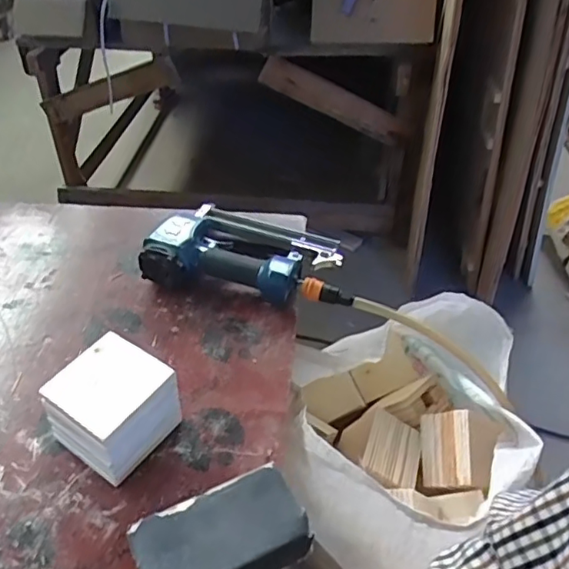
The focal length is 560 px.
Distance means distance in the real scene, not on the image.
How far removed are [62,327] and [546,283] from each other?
1.409 meters

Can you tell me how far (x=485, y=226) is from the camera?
5.248 feet

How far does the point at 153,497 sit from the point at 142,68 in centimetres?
122.2

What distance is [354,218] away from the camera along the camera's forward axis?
164.4 centimetres

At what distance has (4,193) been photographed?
2401mm

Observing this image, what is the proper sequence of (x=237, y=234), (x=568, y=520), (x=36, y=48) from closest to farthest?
(x=568, y=520) → (x=237, y=234) → (x=36, y=48)

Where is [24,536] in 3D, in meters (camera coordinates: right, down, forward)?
(-0.225, 0.218, 0.488)

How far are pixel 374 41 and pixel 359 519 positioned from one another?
40.45 inches

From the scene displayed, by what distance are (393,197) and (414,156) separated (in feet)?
0.724

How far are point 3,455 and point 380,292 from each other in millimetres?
1347

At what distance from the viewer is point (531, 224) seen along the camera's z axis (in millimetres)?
1598

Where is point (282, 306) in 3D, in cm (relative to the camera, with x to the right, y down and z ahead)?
(-0.3, 2.7, 69.1)

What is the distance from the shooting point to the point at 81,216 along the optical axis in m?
0.793

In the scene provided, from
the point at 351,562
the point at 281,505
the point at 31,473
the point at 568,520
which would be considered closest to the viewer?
the point at 568,520

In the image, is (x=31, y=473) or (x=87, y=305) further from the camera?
(x=87, y=305)

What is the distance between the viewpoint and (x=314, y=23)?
48.17 inches

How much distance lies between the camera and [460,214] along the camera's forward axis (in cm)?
154.0

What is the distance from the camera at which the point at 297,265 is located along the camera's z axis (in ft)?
2.344

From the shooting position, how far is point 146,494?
517 mm

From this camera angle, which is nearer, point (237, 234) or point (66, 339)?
point (66, 339)

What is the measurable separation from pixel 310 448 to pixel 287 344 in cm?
12.4

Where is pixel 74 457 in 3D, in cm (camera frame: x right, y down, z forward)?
(-20.1, 16.6, 54.0)

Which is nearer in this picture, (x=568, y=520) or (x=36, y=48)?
(x=568, y=520)
